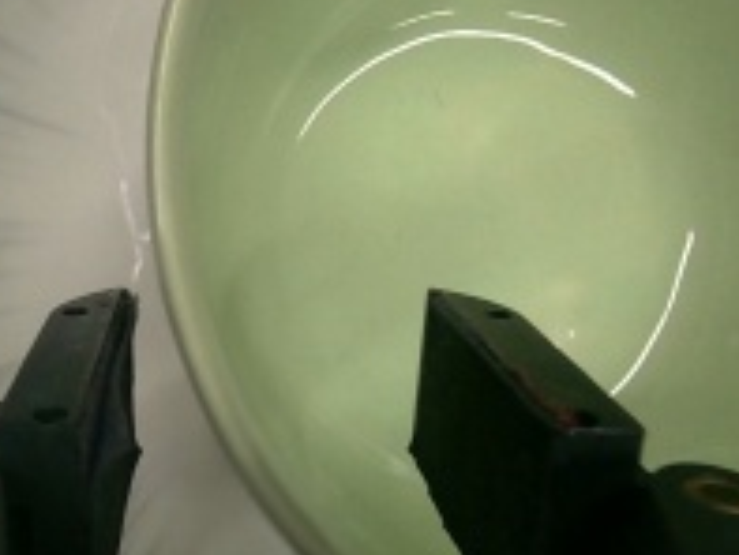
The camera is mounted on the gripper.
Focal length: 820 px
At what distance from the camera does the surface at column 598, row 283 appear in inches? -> around 7.6 inches
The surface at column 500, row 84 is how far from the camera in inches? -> around 7.5 inches
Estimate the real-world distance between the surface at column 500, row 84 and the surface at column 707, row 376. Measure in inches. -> around 3.0 inches
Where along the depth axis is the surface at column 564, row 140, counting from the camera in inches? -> around 7.6 inches
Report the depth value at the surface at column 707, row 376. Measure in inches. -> around 7.5 inches
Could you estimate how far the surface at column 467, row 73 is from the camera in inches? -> around 7.4 inches
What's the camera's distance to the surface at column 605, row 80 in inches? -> around 7.7 inches
